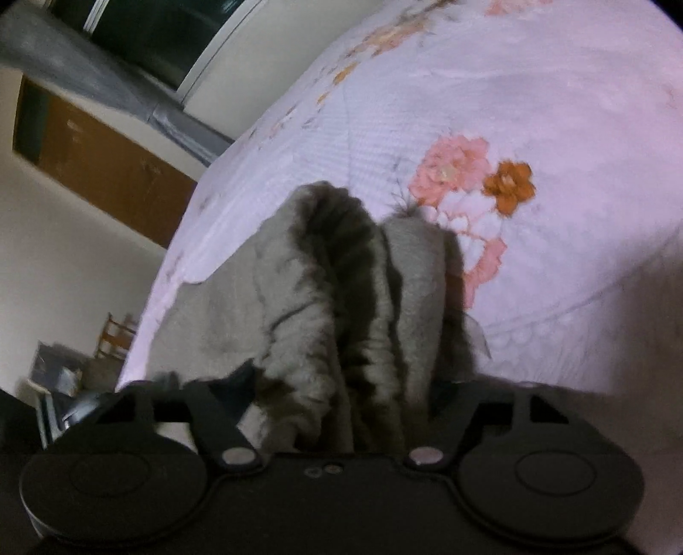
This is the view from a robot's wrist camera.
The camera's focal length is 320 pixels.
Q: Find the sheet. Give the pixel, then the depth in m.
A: (534, 128), 0.12 m
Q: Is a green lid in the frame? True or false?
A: false
